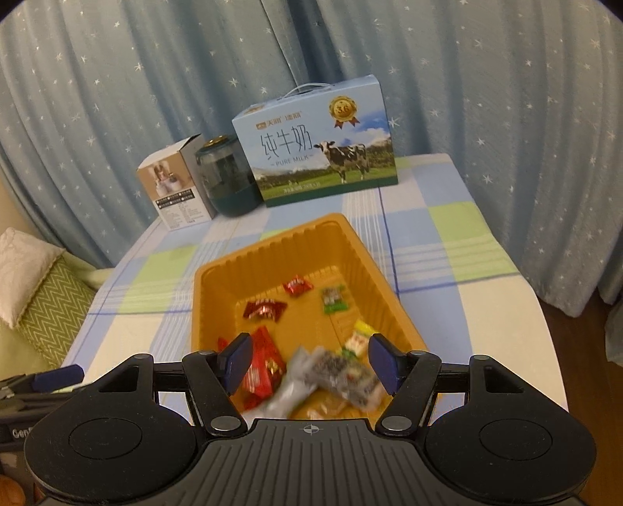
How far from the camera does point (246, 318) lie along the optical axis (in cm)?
36.6

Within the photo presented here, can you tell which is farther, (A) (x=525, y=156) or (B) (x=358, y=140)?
(A) (x=525, y=156)

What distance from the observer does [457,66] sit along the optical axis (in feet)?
1.69

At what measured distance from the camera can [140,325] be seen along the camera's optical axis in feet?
1.43

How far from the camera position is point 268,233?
52.9 cm

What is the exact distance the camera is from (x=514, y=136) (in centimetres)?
57.2

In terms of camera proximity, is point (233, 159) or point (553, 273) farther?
point (553, 273)

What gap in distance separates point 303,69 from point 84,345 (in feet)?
2.45

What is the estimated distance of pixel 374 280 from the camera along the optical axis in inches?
11.24

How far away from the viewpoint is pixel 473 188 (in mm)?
712

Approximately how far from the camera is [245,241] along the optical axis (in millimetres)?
532

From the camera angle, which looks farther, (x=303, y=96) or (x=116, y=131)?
(x=116, y=131)

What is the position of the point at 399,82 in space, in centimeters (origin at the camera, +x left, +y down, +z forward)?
(-20.3, -40.1, 57.8)

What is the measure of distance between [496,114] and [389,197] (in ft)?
1.32

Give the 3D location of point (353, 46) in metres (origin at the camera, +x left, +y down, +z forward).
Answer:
(-0.092, -0.452, 0.519)

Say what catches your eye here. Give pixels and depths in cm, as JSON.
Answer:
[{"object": "orange tray", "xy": [273, 253], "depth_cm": 38.6}, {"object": "blurry grey packet", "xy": [334, 374], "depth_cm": 25.6}]

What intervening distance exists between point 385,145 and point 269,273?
0.31 metres

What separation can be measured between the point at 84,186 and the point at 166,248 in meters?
0.73
